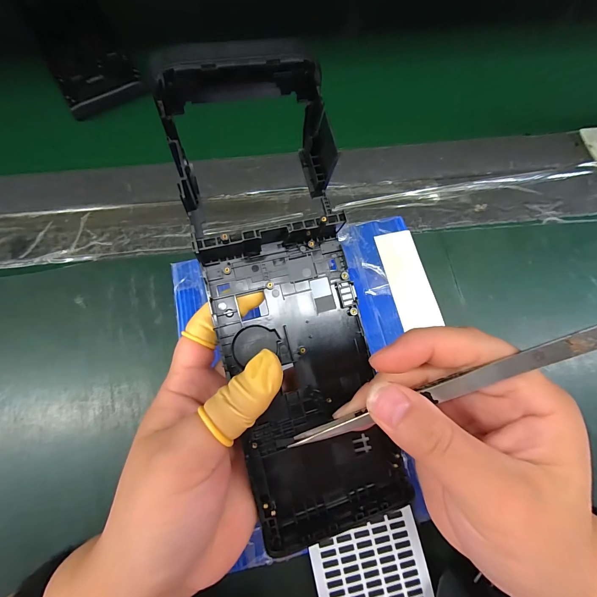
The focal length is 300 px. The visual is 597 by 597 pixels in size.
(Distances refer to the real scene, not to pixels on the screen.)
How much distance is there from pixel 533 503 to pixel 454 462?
2.5 centimetres

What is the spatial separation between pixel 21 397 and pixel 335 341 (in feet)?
0.725

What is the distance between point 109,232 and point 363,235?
0.678ft

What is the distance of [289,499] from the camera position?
5.56 inches

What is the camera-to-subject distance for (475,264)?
0.243m

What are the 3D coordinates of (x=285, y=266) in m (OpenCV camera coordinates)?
(-0.007, -0.017, 0.157)

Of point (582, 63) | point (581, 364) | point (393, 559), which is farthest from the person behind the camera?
point (582, 63)

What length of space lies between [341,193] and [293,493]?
0.221m

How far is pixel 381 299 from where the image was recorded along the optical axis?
8.80 inches

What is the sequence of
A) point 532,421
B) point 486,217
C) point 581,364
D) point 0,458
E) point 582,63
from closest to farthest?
point 532,421
point 0,458
point 581,364
point 486,217
point 582,63

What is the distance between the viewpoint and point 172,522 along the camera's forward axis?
10.3 centimetres

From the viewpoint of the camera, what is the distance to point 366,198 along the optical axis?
25.6 centimetres

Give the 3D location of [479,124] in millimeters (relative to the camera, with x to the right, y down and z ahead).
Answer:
(606, -581, 994)

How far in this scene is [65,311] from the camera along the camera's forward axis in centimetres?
22.0

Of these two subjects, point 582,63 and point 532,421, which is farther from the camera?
point 582,63

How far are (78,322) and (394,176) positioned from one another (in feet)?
0.919

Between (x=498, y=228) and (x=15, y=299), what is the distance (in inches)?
15.15

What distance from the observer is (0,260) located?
23.3cm

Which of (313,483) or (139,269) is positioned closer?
(313,483)

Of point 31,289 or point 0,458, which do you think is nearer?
point 0,458

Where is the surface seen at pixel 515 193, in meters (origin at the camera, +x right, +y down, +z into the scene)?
(0.190, -0.092, 0.261)

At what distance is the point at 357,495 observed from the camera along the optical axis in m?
0.148

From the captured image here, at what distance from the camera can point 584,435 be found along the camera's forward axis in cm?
10.9
